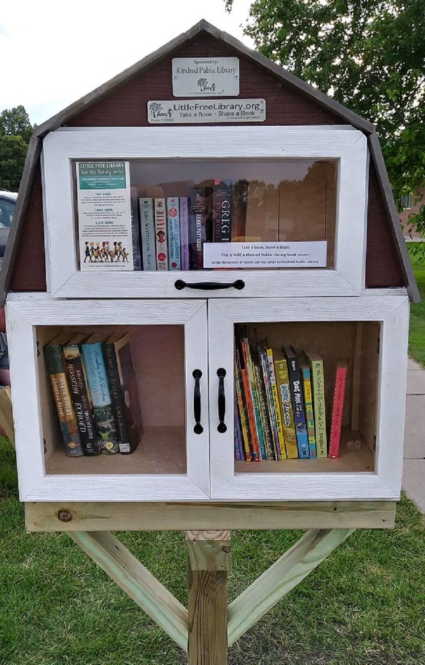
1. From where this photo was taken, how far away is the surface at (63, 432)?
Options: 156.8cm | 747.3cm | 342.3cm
156.8cm
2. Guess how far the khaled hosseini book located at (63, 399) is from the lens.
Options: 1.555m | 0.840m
1.555m
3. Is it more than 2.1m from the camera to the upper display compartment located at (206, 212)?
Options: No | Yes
No
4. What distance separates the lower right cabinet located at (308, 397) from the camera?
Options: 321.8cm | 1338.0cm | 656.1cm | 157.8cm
157.8cm
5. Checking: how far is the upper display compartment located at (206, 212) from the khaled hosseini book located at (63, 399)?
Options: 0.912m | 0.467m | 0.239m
0.467m
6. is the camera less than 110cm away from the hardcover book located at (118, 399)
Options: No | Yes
No
